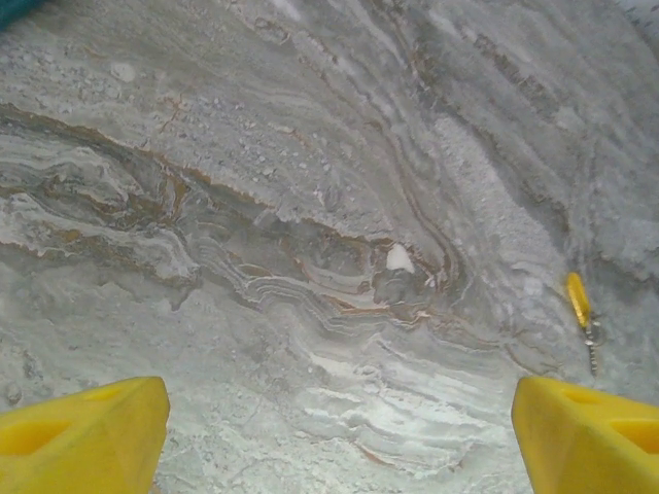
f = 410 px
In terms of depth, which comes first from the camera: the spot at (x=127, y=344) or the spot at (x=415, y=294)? The spot at (x=127, y=344).
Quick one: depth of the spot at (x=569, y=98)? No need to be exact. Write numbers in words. Four hundred twenty-two millimetres.
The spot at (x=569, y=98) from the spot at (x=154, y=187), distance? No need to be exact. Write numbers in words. Four hundred twenty-seven millimetres.
